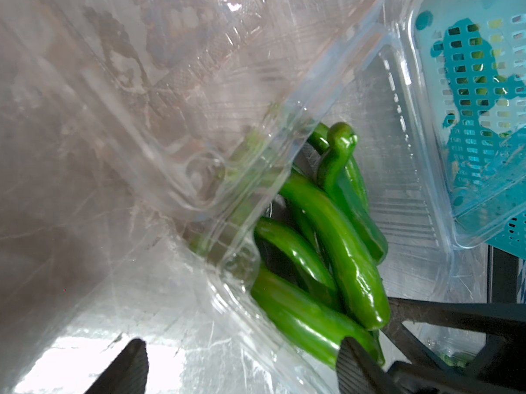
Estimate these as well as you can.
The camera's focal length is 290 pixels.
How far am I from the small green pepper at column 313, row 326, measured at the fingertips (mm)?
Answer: 40
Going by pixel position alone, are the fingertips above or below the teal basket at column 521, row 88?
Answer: below
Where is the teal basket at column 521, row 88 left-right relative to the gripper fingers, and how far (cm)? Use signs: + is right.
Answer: +21.2
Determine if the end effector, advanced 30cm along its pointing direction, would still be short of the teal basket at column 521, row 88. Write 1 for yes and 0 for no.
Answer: 0
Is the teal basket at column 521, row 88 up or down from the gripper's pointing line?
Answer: up
